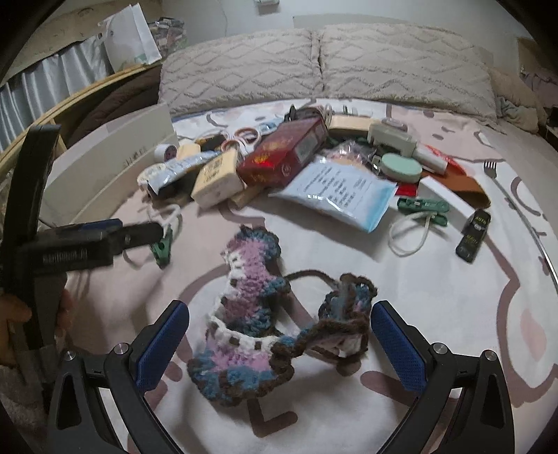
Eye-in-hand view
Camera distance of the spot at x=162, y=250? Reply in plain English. The spot at x=162, y=250 lies at roughly 17.3 cm from the camera.
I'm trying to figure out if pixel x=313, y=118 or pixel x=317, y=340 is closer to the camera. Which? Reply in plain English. Looking at pixel x=313, y=118 and pixel x=317, y=340, what sits nearer the lens is pixel x=317, y=340.
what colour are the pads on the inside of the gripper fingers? Blue
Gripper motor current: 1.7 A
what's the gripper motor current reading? The gripper motor current is 1.7 A.
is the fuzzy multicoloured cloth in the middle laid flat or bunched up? Bunched up
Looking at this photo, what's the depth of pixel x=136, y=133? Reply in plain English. The distance between the lens and pixel x=136, y=133 is 27.9 cm.
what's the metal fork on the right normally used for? Eating food
